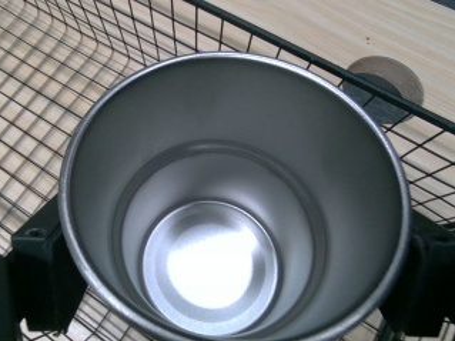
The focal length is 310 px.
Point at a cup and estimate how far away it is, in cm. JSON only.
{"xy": [228, 214], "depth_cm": 12.5}
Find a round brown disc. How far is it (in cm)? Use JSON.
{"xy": [390, 80], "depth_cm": 19.5}
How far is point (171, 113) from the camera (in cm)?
9.1
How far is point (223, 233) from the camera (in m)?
0.12
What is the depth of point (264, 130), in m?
0.09
